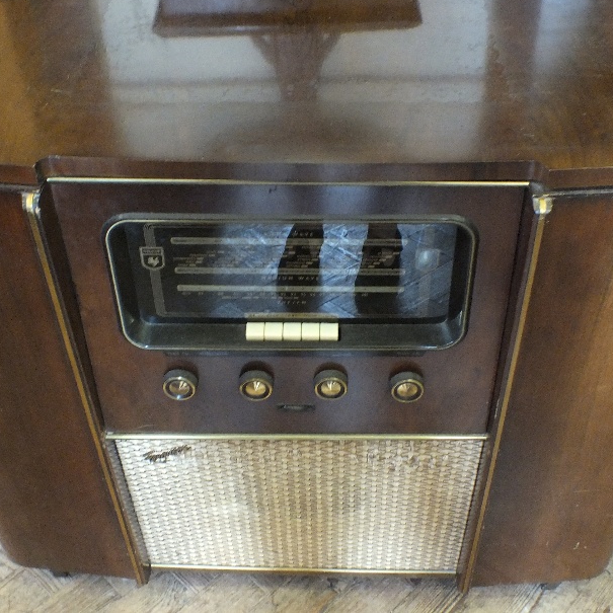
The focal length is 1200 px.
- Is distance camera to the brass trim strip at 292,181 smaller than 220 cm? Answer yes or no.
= yes
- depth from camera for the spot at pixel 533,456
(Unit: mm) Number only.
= 1542
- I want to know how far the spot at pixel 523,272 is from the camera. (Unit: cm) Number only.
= 134
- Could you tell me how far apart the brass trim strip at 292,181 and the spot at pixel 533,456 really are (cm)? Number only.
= 52
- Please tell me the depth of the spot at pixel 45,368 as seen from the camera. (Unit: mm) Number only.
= 1462
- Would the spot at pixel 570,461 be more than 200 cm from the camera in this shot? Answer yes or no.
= no
